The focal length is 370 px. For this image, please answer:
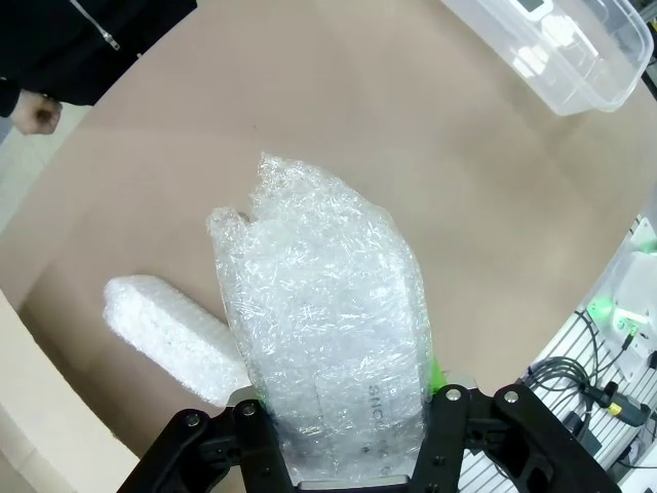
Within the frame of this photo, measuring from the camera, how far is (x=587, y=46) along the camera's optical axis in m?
0.39

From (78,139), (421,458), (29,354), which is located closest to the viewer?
(421,458)

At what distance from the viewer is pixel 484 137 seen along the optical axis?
0.39 metres

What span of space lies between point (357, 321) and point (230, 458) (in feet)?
0.19

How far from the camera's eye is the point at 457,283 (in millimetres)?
389

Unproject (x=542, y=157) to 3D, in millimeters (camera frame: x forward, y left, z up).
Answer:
(388, -259, 112)

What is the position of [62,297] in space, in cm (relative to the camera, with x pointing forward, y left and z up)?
(37.6, 33.0, -5.8)

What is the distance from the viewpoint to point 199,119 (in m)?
0.38

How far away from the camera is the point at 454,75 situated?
0.38m

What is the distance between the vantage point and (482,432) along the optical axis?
0.09m

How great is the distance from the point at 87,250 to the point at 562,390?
0.76 metres

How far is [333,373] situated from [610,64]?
0.58m

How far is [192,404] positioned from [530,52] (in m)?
0.55

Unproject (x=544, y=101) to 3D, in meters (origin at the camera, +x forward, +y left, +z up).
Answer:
(0.379, -0.267, 0.184)

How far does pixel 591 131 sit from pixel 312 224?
0.48 metres

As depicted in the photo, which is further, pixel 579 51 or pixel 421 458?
pixel 579 51

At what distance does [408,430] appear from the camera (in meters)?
0.10

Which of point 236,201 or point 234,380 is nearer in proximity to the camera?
point 234,380

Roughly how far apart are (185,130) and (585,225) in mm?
495

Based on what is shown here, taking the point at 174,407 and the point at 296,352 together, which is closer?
the point at 296,352

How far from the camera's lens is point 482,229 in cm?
38.8

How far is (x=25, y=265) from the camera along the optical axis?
1.223ft

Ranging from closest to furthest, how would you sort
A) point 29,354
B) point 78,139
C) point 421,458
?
point 421,458 < point 29,354 < point 78,139
